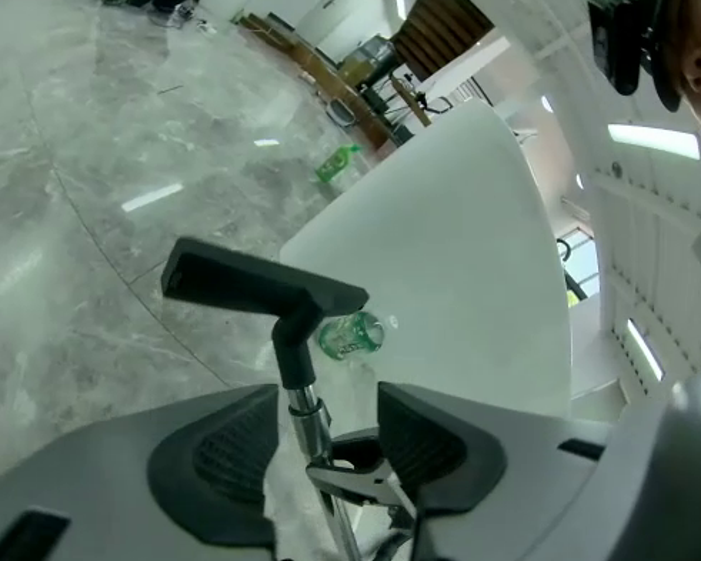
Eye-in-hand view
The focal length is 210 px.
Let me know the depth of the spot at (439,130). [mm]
328 millimetres

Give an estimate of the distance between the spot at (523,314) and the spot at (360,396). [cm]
46.8 centimetres

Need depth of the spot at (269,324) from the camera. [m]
0.459 metres

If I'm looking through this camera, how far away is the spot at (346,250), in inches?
18.5 inches

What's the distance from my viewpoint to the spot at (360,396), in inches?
22.8 inches

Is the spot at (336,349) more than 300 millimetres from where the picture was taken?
yes

